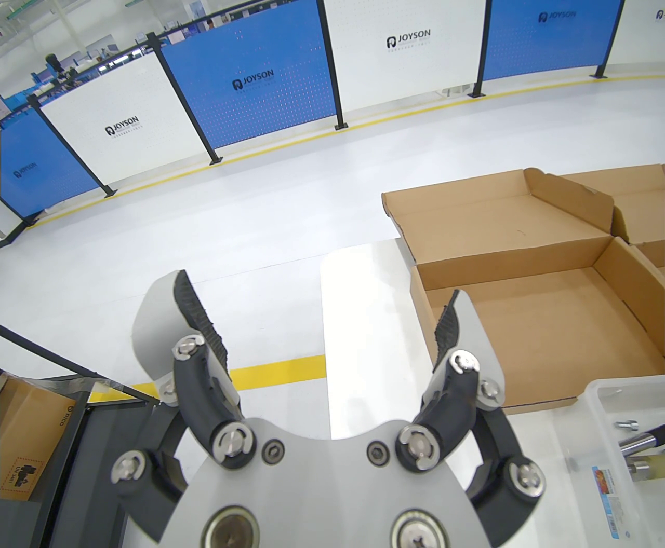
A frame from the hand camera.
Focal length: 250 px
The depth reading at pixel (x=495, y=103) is 2.35 meters.
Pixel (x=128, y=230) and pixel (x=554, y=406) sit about 2.73 meters from each other.
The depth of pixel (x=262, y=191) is 2.07 meters.
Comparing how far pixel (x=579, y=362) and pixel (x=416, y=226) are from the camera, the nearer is pixel (x=579, y=362).
